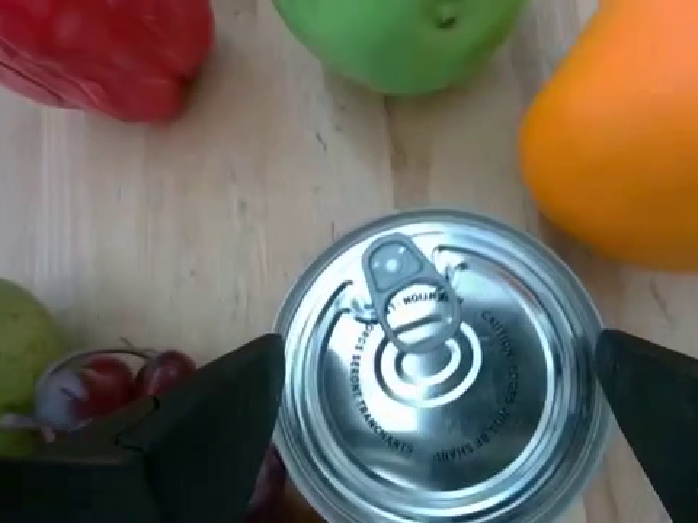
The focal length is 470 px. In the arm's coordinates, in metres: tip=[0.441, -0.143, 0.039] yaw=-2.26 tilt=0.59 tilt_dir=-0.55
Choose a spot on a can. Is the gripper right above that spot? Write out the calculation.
Can: pixel (444, 419)
Spot straight below the gripper: (441, 348)
Error right in the image ≈ 0.001 m
Error up in the image ≈ -0.016 m
Image right, in the arm's axes = (cos(yaw), sin(yaw)) = (cos(-2.26), sin(-2.26)) = (-0.636, -0.772)
Image up, in the arm's axes = (-sin(yaw), cos(yaw)) = (0.772, -0.636)
Move = error right × image right + error up × image up = 0.001 × (-0.636, -0.772) + (-0.016) × (0.772, -0.636) = (-0.013, 0.009) m
New position = tip + move = (0.441, -0.143) + (-0.013, 0.009) = (0.428, -0.134) m
Distance to move = √((-0.013)² + 0.009²) = 0.016 m
Lined up (within 0.02 m)? 0.016 < 0.02, so yes
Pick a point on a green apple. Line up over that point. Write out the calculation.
Green apple: pixel (409, 45)
Spot straight below the gripper: (441, 348)
Error right in the image ≈ -0.006 m
Error up in the image ≈ 0.077 m
Image right, in the arm's axes = (cos(yaw), sin(yaw)) = (cos(-2.26), sin(-2.26)) = (-0.636, -0.772)
Image up, in the arm's axes = (-sin(yaw), cos(yaw)) = (0.772, -0.636)
Move = error right × image right + error up × image up = -0.006 × (-0.636, -0.772) + 0.077 × (0.772, -0.636) = (0.063, -0.044) m
New position = tip + move = (0.441, -0.143) + (0.063, -0.044) = (0.504, -0.187) m
Distance to move = √(0.063² + (-0.044)²) = 0.077 m
Lined up before moving (within 0.02 m)? 0.077 ≥ 0.02, so no
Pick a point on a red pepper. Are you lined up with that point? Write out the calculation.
Red pepper: pixel (105, 57)
Spot straight below the gripper: (441, 348)
Error right in the image ≈ -0.090 m
Error up in the image ≈ 0.080 m
Image right, in the arm's axes = (cos(yaw), sin(yaw)) = (cos(-2.26), sin(-2.26)) = (-0.636, -0.772)
Image up, in the arm's axes = (-sin(yaw), cos(yaw)) = (0.772, -0.636)
Move = error right × image right + error up × image up = -0.090 × (-0.636, -0.772) + 0.080 × (0.772, -0.636) = (0.119, 0.019) m
New position = tip + move = (0.441, -0.143) + (0.119, 0.019) = (0.560, -0.124) m
Distance to move = √(0.119² + 0.019²) = 0.121 m
Lined up (within 0.02 m)? 0.121 ≥ 0.02, so no
